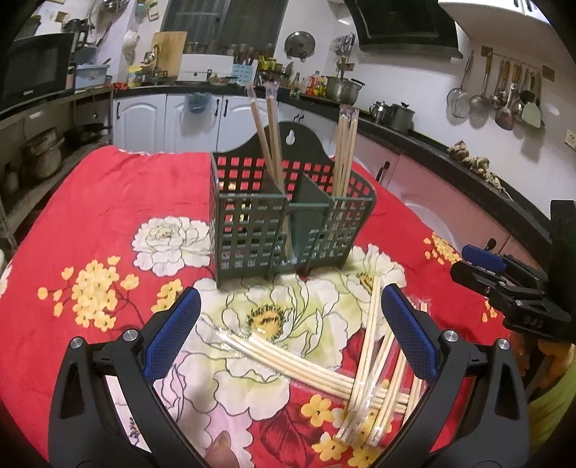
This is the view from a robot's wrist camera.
Out of point <280, 361> and point <141, 270>, which is closer in?
Point <280, 361>.
Out of point <141, 227> and point <225, 154>, which is closer in?
Point <225, 154>.
Out of point <100, 192> and point <267, 250>, which is closer in?
Point <267, 250>.
distance from camera to point <206, 208>? In inches, please.
12.7 inches.
